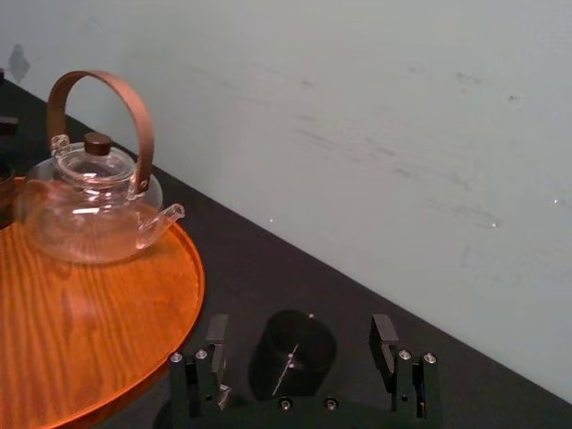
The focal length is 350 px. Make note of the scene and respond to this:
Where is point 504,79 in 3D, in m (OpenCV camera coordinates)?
(0.225, -0.146, 0.362)

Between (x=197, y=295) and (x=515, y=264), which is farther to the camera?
(x=515, y=264)

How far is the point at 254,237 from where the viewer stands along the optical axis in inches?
20.53

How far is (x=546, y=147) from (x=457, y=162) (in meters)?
0.09

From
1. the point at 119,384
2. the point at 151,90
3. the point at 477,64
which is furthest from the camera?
the point at 151,90

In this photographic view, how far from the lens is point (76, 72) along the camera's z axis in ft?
1.08

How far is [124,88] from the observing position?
12.79 inches

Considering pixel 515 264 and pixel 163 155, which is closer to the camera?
pixel 515 264

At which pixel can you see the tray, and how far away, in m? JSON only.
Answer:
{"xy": [80, 349], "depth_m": 0.291}

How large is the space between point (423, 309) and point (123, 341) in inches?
14.74

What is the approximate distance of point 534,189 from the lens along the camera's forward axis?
14.99 inches

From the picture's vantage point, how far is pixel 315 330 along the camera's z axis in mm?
333

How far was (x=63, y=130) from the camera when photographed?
1.258ft

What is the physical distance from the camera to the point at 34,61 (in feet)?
2.31

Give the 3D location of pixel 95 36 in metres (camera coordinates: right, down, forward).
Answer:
(-0.336, -0.320, 0.607)

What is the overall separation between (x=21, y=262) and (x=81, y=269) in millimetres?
55

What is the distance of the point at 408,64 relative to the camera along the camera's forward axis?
0.40m

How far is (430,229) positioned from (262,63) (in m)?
0.31
